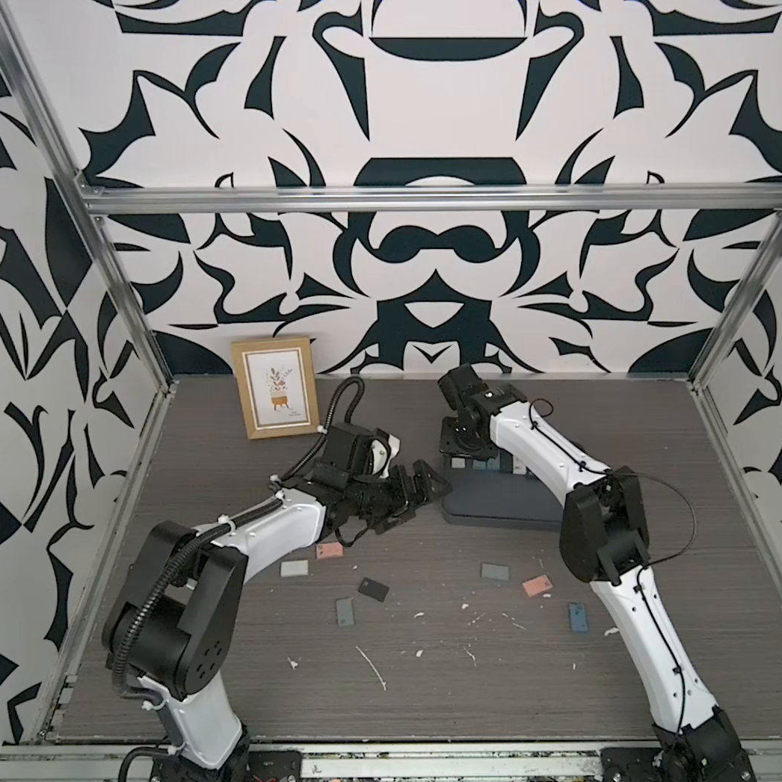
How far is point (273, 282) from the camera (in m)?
1.091
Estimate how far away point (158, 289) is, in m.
1.085
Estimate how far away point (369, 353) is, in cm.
122.8
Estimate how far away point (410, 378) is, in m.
1.243
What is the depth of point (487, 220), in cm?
100.1
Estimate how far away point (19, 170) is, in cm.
81.2
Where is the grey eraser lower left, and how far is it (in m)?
(344, 607), 0.901 m
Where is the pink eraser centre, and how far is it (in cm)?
(540, 584), 92.7 cm
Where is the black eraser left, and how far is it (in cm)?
(373, 589), 93.0 cm
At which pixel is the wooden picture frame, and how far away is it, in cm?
(279, 388), 108.1 cm
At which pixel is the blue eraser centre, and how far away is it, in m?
(577, 611), 0.895 m
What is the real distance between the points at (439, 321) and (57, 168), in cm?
69.6
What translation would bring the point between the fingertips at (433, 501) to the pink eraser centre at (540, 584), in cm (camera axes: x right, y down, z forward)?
17.7, 13.9, 2.8
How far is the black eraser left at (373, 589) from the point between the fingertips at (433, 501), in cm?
18.0
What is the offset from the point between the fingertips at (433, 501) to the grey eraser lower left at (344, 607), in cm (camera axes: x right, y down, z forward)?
-14.1, 16.9, 0.1
